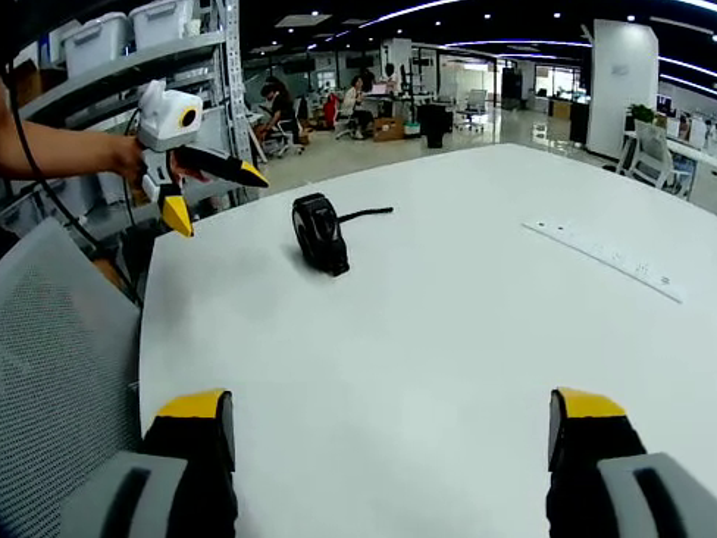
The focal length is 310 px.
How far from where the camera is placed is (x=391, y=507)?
15.9 centimetres

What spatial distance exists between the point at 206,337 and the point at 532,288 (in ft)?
1.23

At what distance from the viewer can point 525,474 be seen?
0.16 metres

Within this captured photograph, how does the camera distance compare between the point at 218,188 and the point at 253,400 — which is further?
the point at 218,188

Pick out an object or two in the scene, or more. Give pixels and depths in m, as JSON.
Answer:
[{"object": "tape measure", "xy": [319, 234], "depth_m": 0.369}]

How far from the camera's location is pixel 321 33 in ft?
16.07

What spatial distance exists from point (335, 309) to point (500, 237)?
268 millimetres

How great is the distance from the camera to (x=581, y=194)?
548 millimetres

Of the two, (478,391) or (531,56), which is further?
(531,56)

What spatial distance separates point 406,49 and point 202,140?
5.69 meters

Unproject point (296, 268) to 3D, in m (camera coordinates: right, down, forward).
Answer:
(-0.084, 0.000, 0.412)

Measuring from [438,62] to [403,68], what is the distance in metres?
0.73

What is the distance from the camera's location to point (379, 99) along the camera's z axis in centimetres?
469.9

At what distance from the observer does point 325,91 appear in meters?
5.35

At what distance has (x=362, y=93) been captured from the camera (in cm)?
480.7

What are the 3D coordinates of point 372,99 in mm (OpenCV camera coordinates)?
(179, -2867, 4710)

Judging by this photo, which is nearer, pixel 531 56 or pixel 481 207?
pixel 481 207

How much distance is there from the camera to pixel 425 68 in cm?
496.8
